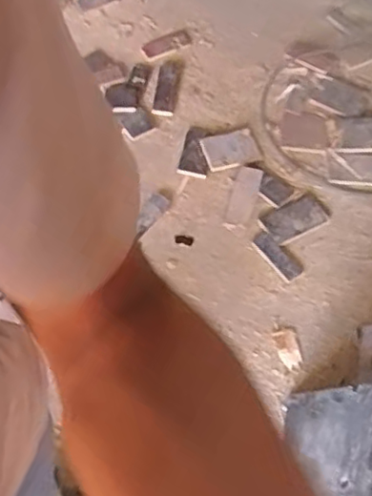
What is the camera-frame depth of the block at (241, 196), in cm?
179.6
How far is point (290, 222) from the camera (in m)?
1.733
